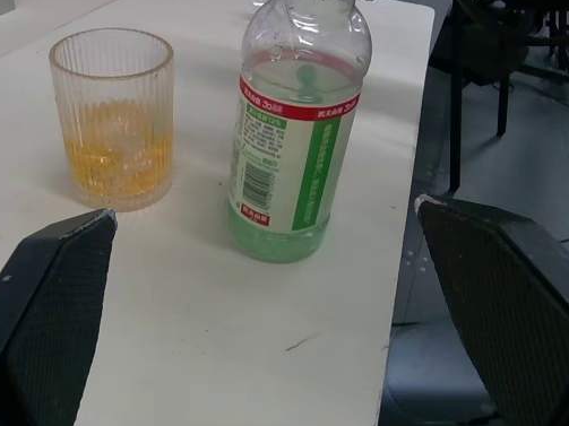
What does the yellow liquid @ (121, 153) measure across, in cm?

6.2

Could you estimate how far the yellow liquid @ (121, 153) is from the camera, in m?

0.256

